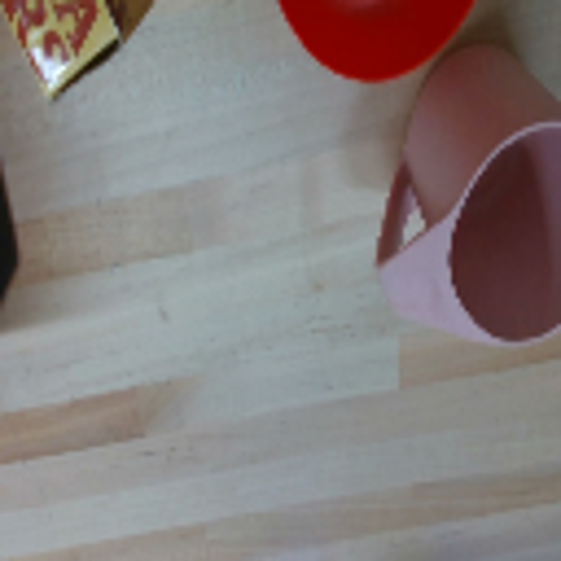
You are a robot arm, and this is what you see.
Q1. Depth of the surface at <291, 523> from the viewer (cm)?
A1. around 43.2 centimetres

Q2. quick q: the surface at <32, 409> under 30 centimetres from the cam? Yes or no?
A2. no

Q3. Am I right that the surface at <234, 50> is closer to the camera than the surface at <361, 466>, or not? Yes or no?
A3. yes

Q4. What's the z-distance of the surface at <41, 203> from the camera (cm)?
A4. around 32.8 centimetres

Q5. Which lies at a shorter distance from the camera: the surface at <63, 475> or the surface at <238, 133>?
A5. the surface at <238, 133>

